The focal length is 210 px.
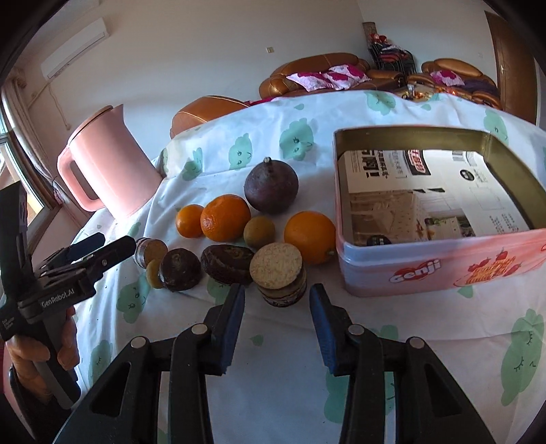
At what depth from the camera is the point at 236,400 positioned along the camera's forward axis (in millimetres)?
95

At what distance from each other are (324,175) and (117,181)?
0.363m

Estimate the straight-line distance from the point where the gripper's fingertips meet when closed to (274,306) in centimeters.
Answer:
1.2

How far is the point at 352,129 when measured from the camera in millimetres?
179

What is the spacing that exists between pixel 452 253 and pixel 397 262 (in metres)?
0.032

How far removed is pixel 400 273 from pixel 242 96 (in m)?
2.671

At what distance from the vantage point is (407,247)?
82 millimetres

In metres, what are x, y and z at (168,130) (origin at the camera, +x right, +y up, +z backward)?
(-1.161, 1.135, -1.848)

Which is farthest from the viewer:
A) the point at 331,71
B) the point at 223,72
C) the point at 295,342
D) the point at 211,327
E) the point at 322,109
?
the point at 331,71

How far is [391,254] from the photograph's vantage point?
87 mm

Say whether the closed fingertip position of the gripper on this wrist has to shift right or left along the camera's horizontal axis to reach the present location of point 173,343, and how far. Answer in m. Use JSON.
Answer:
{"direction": "left", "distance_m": 0.040}

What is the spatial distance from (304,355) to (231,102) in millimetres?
1309

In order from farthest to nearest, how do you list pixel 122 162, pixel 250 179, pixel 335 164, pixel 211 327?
1. pixel 122 162
2. pixel 250 179
3. pixel 335 164
4. pixel 211 327

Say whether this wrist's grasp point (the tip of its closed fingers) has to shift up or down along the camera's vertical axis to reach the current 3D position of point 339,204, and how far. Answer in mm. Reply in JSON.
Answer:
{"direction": "up", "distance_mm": 54}

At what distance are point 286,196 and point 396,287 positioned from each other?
11.5 centimetres

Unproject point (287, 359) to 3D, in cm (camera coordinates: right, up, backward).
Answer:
(0.7, -7.3, -10.7)

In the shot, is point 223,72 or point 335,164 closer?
point 335,164

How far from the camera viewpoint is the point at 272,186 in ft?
0.565

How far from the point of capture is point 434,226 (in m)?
0.130

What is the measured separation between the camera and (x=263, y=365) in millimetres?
108

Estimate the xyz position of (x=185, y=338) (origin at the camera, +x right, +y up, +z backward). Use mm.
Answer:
(-34, -39, -67)

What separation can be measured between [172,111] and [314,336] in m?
2.428

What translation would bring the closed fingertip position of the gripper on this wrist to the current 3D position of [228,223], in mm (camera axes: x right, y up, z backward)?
(-41, 47, -46)

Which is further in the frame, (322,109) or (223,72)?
(223,72)

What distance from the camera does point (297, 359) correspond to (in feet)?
0.347

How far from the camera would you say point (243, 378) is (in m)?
0.105

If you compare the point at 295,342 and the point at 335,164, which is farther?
the point at 335,164
